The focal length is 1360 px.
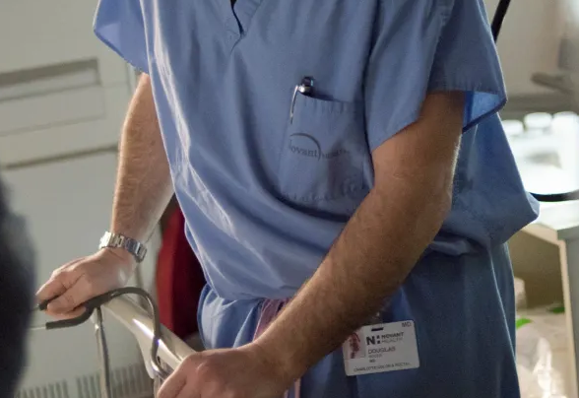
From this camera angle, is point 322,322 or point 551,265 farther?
point 551,265

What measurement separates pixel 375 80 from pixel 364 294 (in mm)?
243

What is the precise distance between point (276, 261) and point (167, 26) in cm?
32

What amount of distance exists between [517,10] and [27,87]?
117 cm

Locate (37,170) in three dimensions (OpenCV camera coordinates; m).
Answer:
(-0.55, -0.06, 3.01)

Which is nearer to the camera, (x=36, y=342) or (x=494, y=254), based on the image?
(x=494, y=254)

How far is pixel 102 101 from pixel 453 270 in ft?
5.15

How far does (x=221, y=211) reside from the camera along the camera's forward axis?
5.33ft

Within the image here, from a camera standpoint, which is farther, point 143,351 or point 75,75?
point 75,75

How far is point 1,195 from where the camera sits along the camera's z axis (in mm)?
725

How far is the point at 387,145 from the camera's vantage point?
1.47 meters

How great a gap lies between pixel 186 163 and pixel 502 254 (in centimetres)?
41

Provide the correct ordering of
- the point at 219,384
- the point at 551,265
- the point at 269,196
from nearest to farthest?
the point at 219,384 → the point at 269,196 → the point at 551,265

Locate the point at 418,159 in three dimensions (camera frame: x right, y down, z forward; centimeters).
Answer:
(14, -4, 145)

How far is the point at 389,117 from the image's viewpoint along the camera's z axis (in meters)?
1.48

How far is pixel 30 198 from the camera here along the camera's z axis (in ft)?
9.86

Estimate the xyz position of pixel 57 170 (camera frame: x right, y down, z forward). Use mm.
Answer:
(-506, -63, 3022)

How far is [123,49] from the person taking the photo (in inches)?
72.3

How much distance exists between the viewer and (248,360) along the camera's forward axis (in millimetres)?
1345

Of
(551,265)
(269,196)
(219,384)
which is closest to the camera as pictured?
(219,384)

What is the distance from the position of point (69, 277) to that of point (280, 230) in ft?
0.87

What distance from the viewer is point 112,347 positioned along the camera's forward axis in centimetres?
312

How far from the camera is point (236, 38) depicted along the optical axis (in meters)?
1.60
